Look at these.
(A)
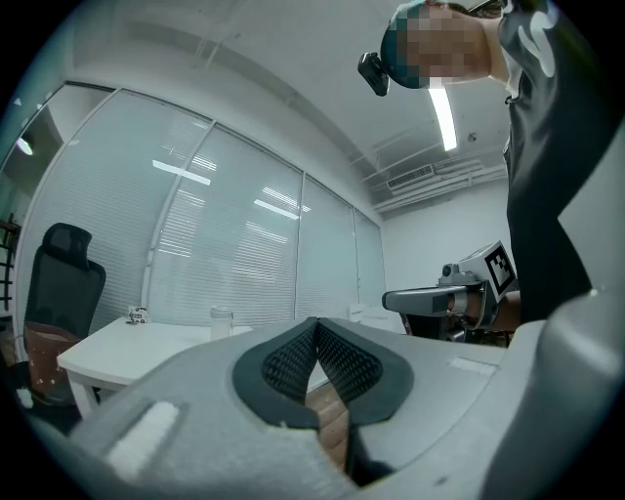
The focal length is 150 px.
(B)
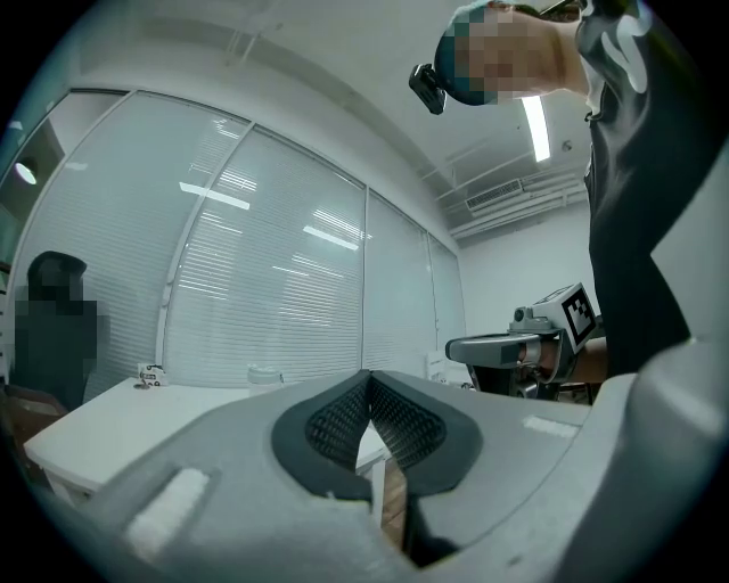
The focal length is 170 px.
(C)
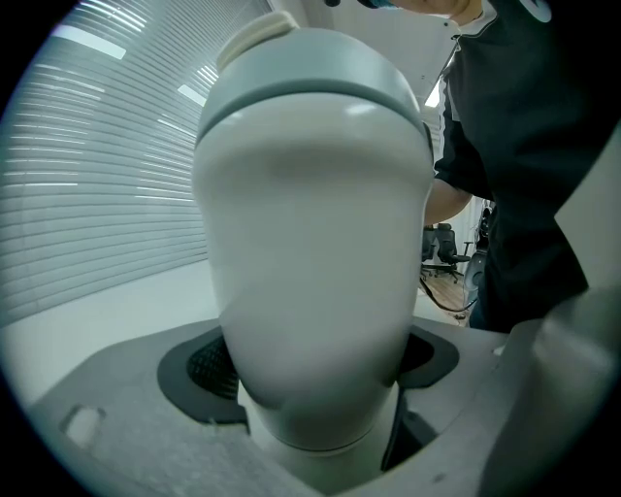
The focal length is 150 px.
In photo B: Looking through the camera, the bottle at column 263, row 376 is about 1.2 ft away.
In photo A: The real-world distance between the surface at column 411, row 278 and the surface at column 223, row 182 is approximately 10.4 ft.
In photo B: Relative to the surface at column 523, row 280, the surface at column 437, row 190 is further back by 1.7 ft.
